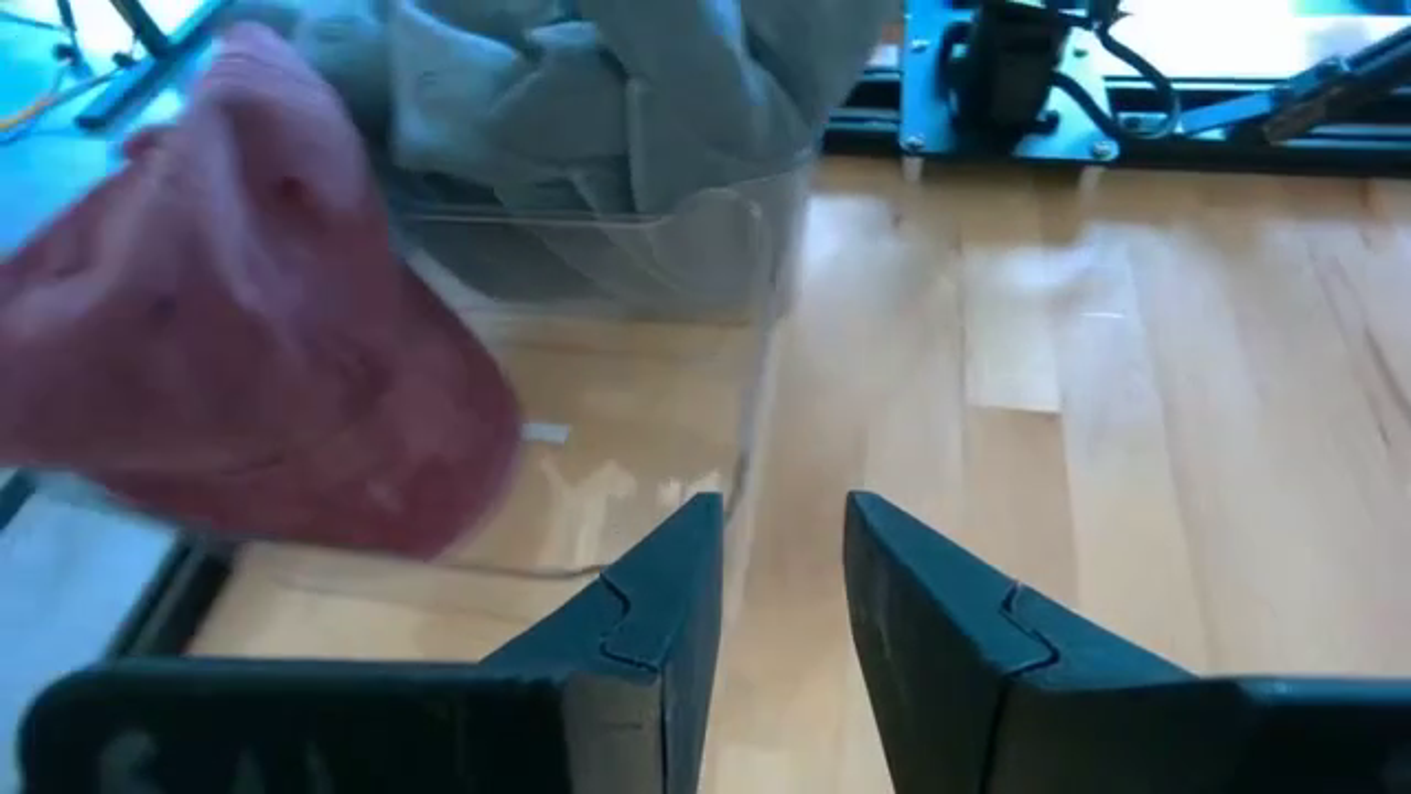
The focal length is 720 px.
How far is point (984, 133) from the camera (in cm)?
43.6
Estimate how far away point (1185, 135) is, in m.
0.423
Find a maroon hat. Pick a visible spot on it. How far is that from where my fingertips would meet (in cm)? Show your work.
Where the fingertips would meet: pixel (778, 528), depth ≈ 11.0 cm
Maroon hat: pixel (248, 376), depth ≈ 24.1 cm
Ahead = object depth - fingertip depth = 24.1 - 11.0 = 13.1 cm
Right of the fingertips ≈ -16.8 cm
Down from the fingertips ≈ -2.8 cm
Distance = √(ahead² + right² + down²) = √(13.1² + (-16.8)² + (-2.8)²) = 21.5 cm
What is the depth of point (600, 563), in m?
0.327
